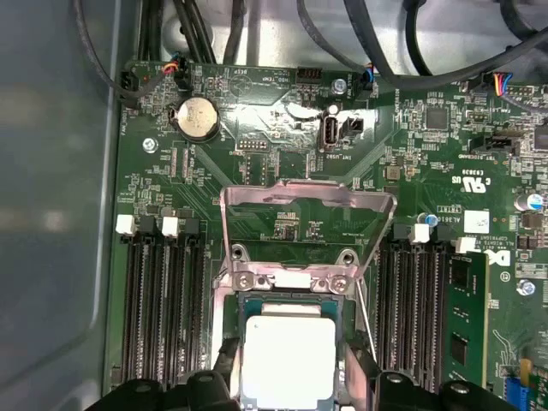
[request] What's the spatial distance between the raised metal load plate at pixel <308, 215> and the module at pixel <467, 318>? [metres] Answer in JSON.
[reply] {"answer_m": 0.086}
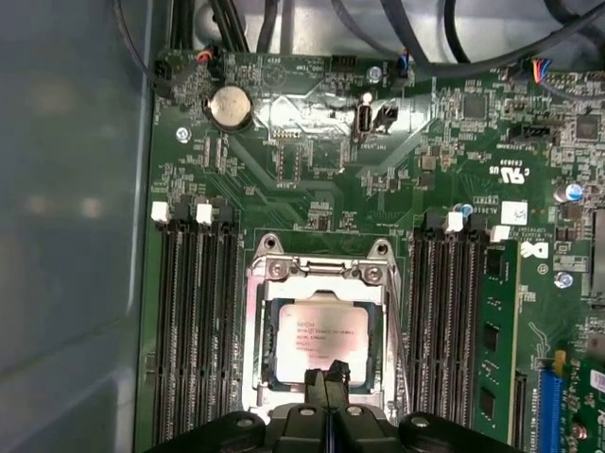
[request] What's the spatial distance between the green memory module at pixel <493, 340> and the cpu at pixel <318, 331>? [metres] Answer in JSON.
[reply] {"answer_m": 0.081}
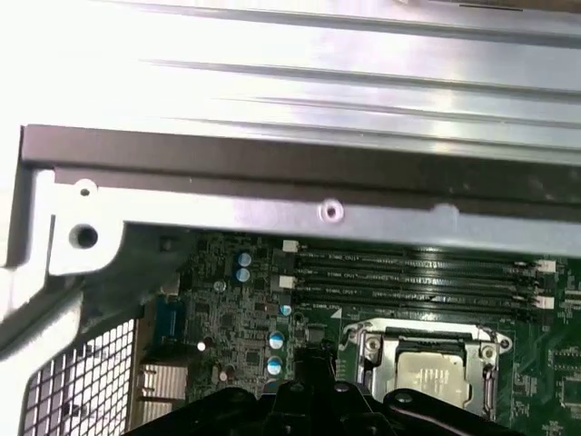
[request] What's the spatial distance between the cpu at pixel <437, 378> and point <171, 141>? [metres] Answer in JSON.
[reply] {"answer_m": 0.209}
